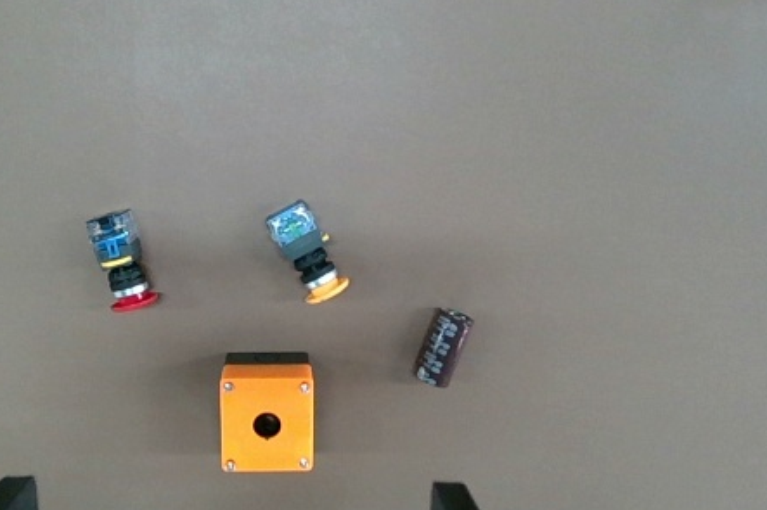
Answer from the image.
> Quick one: is the orange box under 3.5 cm wide? Yes or no?
no
